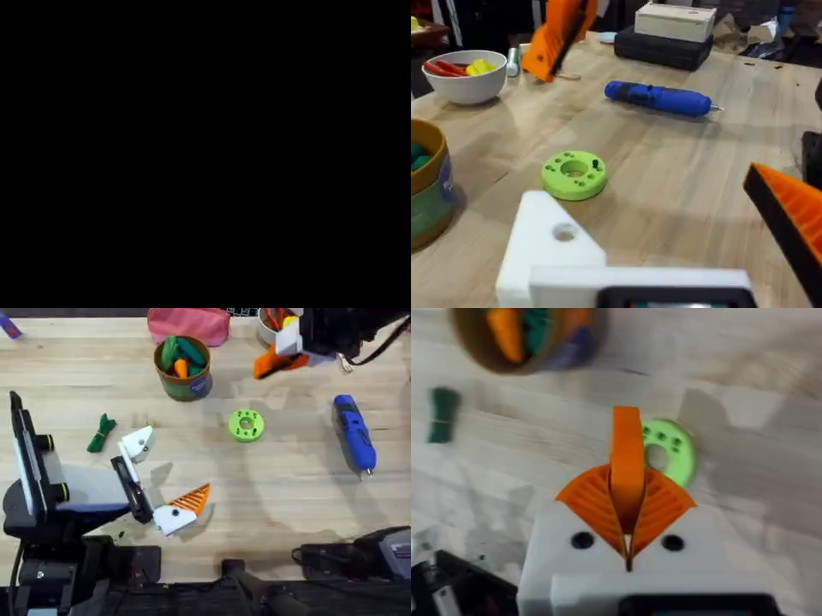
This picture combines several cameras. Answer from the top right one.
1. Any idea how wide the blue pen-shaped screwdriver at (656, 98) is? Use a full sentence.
Edge to edge, the blue pen-shaped screwdriver at (656, 98) spans 4 centimeters.
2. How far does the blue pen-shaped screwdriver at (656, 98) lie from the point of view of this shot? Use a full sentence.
Relative to the camera, the blue pen-shaped screwdriver at (656, 98) sits at a depth of 58 centimeters.
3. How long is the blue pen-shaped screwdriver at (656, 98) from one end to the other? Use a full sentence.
End to end, the blue pen-shaped screwdriver at (656, 98) spans about 23 centimeters.
